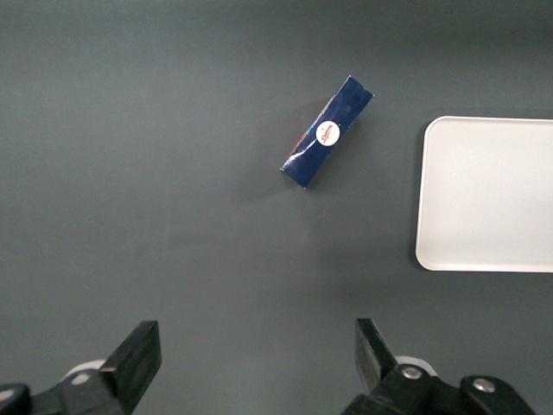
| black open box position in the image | black open box not visible |
